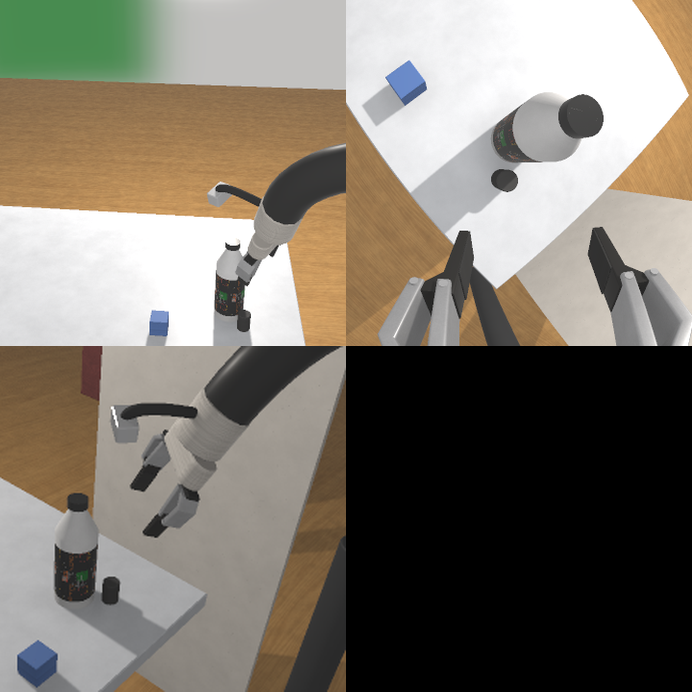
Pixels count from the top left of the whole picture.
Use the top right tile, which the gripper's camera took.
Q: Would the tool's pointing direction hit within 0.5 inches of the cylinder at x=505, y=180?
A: no
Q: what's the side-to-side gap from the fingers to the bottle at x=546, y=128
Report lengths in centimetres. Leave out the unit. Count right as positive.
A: +1.3
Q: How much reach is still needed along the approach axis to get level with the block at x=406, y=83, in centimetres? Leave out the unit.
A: 15.7
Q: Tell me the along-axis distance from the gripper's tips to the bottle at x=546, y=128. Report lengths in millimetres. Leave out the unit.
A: 60
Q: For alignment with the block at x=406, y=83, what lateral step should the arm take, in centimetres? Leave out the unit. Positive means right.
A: -13.6
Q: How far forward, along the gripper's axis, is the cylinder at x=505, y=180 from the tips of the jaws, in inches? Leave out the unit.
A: 5.7
